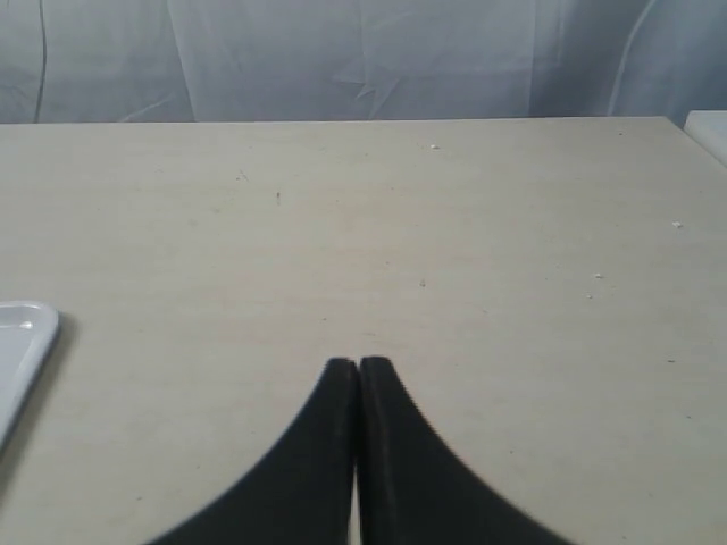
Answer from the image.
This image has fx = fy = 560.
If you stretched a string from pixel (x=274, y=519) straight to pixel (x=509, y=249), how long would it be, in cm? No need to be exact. 41 centimetres
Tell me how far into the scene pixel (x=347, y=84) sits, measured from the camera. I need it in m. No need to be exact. 0.76 metres
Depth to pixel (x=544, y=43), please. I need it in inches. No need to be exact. 28 inches
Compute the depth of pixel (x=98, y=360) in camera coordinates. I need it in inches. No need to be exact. 14 inches
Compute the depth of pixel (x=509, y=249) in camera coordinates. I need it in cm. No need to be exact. 45 centimetres
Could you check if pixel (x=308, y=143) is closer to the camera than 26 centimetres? no
